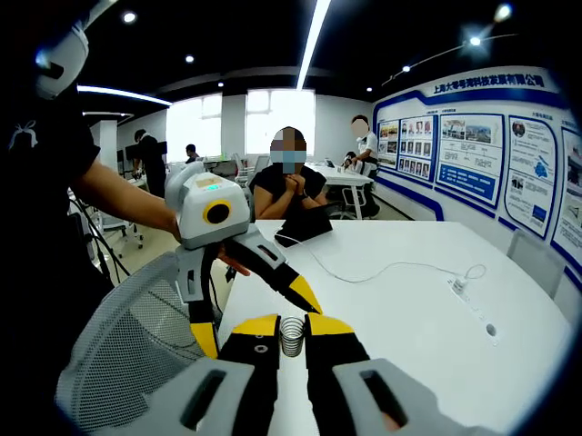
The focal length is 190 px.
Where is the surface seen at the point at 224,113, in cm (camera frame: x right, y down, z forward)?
(-177.3, -283.3, 400.7)

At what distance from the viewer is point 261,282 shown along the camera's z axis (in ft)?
1.448

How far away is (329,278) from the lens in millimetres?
463

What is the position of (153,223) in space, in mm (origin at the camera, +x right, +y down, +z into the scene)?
(-219, -2, 239)

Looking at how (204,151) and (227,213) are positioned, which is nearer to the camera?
(227,213)

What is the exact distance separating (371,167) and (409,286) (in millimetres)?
2385

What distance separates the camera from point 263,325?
0.086 m

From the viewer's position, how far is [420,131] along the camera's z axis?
7.898ft

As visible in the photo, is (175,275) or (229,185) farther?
(175,275)

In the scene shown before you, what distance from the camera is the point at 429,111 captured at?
204.5cm

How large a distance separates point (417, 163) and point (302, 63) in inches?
99.82

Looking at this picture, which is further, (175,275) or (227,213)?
(175,275)

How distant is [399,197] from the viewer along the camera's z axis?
3.341 m

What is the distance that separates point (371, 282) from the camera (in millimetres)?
442

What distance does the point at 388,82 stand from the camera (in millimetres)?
2803

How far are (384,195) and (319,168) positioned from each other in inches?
75.95

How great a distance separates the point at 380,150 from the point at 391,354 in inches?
181.12

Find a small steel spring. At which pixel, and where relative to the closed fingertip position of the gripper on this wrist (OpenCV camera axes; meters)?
(291, 337), offset (-0.006, 0.003, -0.028)
